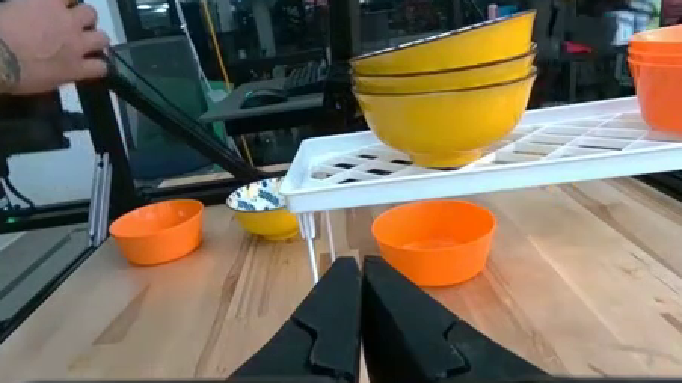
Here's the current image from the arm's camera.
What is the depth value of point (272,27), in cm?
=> About 343.4 cm.
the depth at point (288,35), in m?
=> It's roughly 3.458 m from the lens.
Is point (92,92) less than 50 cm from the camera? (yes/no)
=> No
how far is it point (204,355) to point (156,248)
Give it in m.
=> I'd say 0.213 m.
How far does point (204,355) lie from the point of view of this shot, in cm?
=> 40.7 cm.
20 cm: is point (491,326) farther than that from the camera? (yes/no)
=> Yes
